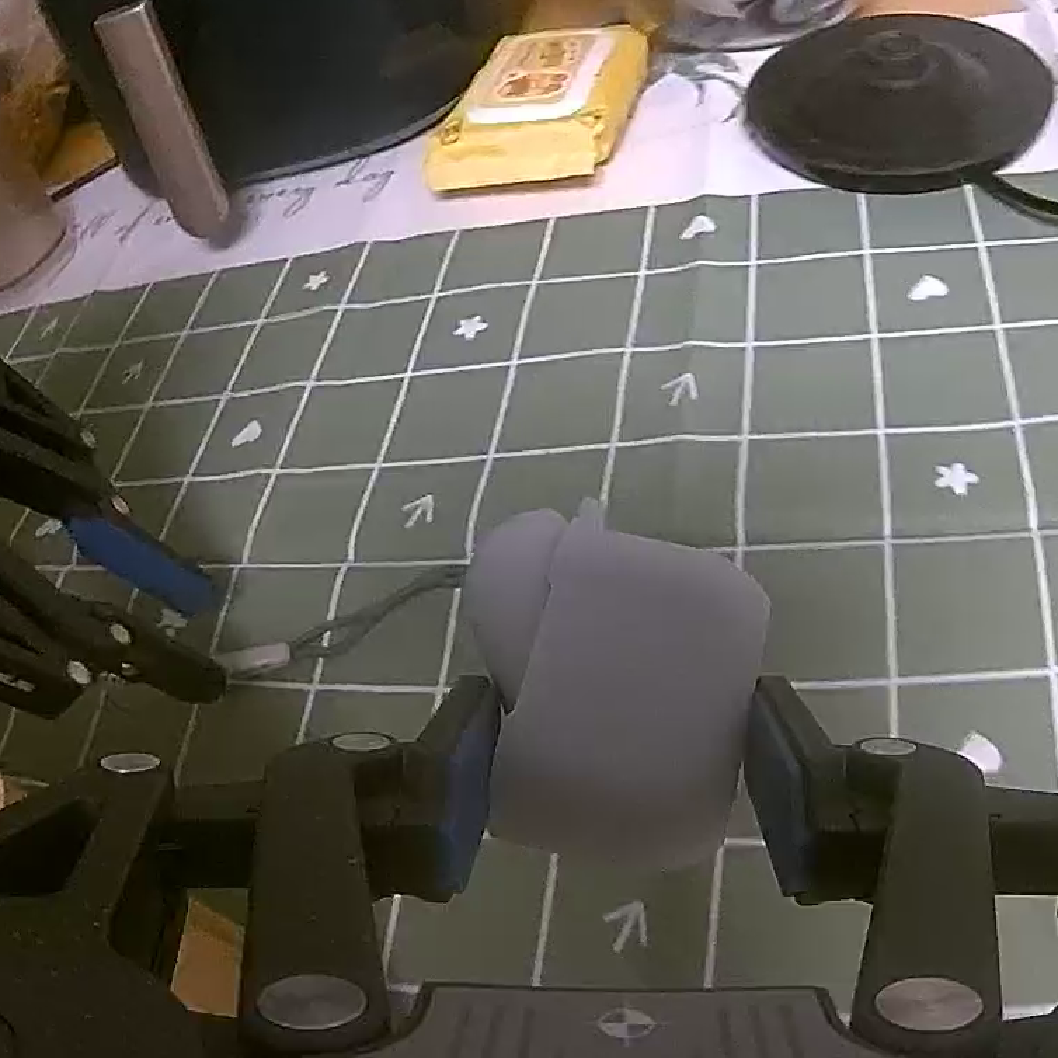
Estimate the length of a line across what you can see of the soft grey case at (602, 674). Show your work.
Actual span ≈ 4.3 cm
Opposite edges: (564, 855), (632, 535)
Span in the image = √((632 - 564)² + (855 - 535)²) = 327 px
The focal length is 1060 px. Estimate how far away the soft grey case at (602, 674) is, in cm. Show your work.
Depth = focal length · actual span / span in the image = 1060 · 4.3 / 327 = 13.9 cm
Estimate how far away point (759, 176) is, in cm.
47.3
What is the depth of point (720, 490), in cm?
35.9
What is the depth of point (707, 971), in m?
0.256
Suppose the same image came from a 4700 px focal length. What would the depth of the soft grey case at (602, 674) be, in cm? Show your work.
Depth = focal length · actual span / span in the image = 4700 · 4.3 / 327 = 61.8 cm
